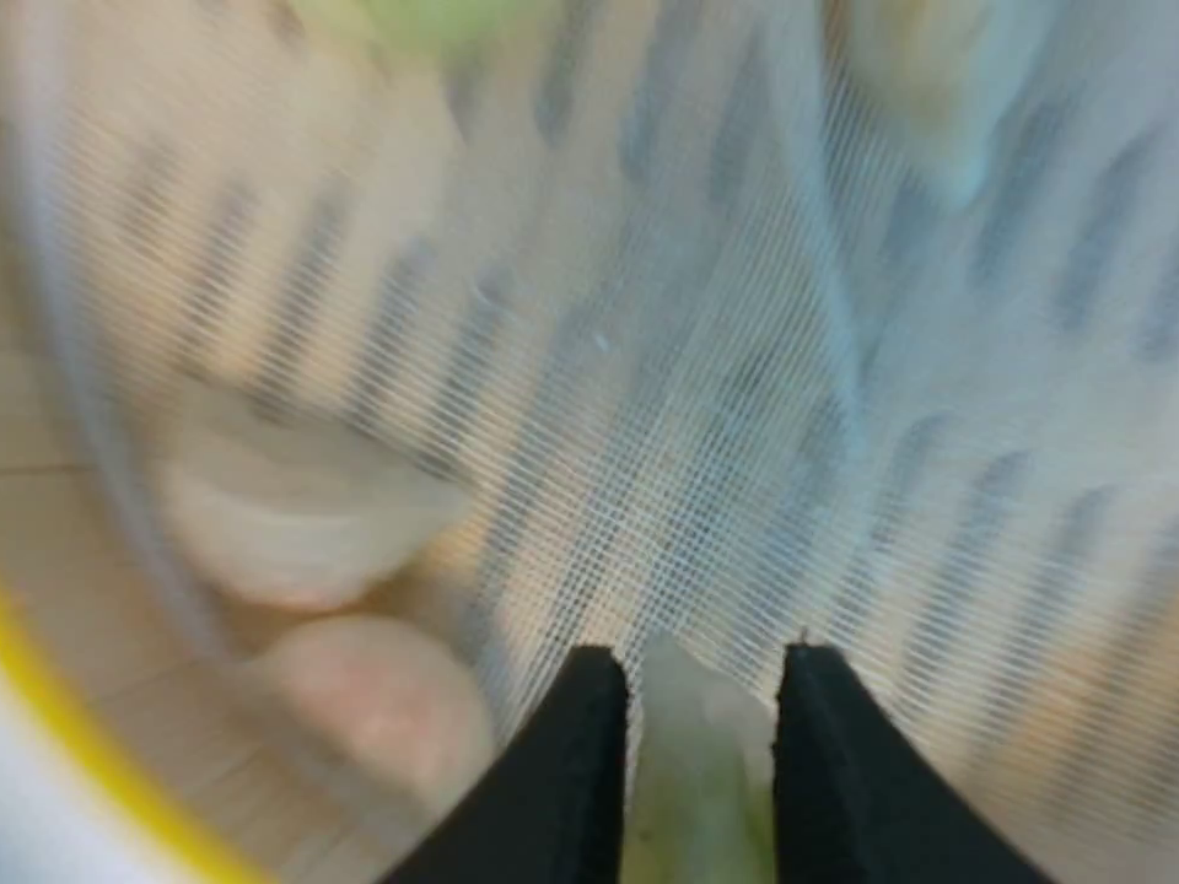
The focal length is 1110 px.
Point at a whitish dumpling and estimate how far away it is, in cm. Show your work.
Location: (300, 507)
Endpoints: (154, 466), (414, 552)
Size in pixels = sqrt((414 - 154)^2 + (552 - 466)^2) = 274 px
True size: about 3.9 cm
Depth = focal length * true size / size in pixels = 1110 * 3.9 / 274 = 15.8 cm
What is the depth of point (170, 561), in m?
0.16
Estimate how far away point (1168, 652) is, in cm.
15.8
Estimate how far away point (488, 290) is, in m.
0.16
